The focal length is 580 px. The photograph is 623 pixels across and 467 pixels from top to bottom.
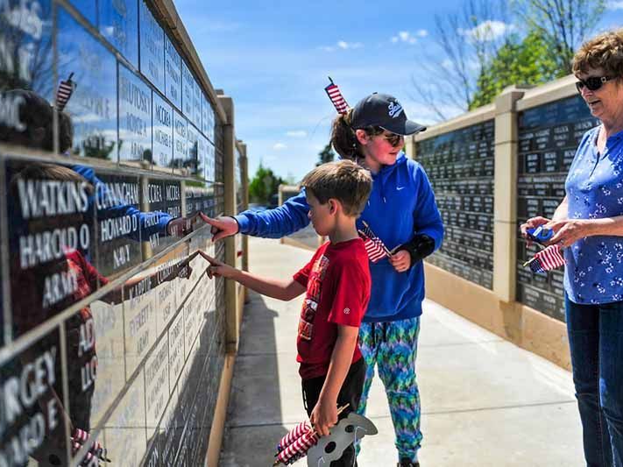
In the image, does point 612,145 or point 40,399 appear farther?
point 612,145

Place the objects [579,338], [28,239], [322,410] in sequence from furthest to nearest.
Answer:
[579,338] → [322,410] → [28,239]

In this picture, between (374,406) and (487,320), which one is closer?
(374,406)

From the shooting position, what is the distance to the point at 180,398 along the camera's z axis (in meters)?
1.91

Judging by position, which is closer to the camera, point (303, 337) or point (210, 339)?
point (303, 337)

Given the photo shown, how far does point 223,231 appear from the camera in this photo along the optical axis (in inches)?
90.7

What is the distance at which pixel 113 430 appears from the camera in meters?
1.10

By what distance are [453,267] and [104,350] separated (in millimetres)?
6611

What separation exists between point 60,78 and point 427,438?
10.1ft

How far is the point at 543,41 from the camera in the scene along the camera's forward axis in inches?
695

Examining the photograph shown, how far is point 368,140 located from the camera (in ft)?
8.16

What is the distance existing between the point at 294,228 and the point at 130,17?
131 centimetres

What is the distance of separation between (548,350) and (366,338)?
2.94 metres

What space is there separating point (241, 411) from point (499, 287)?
3.08 m

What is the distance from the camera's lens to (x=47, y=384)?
2.60 feet

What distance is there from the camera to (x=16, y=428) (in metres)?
0.70

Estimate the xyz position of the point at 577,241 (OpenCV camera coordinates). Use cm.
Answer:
(110, 3, 237)

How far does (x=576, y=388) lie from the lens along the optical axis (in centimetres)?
248

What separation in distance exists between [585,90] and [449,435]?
6.91 feet

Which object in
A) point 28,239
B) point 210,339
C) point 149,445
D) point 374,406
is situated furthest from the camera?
point 374,406

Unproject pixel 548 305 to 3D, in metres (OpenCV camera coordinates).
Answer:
(2.02, 0.61, 4.90)

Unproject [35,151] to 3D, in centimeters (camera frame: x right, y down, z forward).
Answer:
(-36, -11, 76)

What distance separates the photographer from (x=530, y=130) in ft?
17.4
